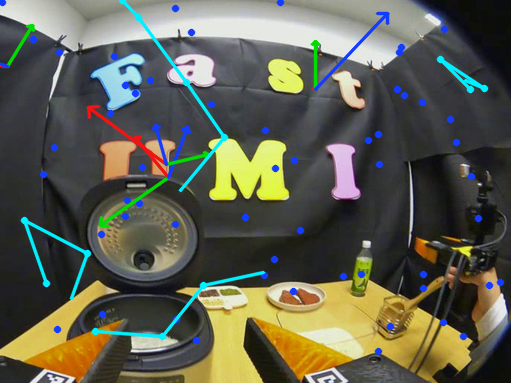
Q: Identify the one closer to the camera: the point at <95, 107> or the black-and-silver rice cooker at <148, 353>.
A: the black-and-silver rice cooker at <148, 353>
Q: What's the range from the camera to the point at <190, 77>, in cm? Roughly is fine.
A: about 97cm
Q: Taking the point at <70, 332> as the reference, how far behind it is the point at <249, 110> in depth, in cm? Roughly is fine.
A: about 84cm
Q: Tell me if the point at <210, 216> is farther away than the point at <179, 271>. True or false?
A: true
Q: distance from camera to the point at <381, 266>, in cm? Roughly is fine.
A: about 108cm
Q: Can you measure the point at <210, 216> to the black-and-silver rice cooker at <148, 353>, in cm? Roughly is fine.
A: about 77cm
